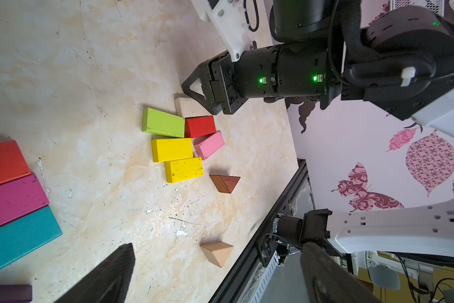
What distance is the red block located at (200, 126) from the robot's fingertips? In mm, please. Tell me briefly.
Estimated at 228mm.
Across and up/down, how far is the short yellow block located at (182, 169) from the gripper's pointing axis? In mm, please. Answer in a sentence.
Move 49mm to the left and 53mm down.
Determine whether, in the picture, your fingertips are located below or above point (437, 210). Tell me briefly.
In the picture, the fingertips are below point (437, 210).
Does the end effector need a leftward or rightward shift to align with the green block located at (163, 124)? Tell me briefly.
Left!
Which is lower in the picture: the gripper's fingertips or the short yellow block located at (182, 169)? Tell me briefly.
In the picture, the gripper's fingertips appear lower than the short yellow block located at (182, 169).
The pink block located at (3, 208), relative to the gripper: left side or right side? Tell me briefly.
My answer: left.
